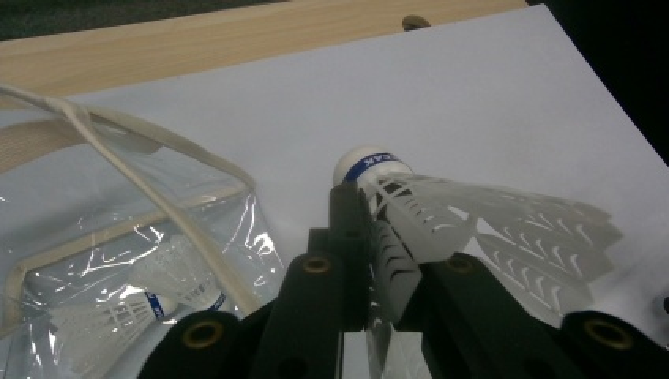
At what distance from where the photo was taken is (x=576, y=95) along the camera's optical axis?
51.8 cm

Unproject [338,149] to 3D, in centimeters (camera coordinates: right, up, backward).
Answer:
(0.4, 4.6, -39.3)

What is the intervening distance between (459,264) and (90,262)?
12.93 inches

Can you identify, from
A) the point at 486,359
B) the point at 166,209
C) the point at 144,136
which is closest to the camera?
the point at 486,359

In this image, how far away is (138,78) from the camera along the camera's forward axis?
1.250 ft

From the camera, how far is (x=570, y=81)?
1.724 feet

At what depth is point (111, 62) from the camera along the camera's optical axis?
15.01 inches

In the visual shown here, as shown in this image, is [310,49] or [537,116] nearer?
[310,49]

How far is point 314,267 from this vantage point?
75 millimetres

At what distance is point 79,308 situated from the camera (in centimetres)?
24.5

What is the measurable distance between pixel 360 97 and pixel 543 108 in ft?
0.91

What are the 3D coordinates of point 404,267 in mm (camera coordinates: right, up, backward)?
(16, -18, -79)

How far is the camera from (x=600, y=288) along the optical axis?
410 millimetres

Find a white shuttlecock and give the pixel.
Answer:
[441,213]

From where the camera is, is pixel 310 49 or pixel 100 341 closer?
pixel 100 341

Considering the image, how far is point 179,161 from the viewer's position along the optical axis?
34.6 centimetres

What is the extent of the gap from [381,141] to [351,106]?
0.06m

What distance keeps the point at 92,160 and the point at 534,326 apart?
38.4cm
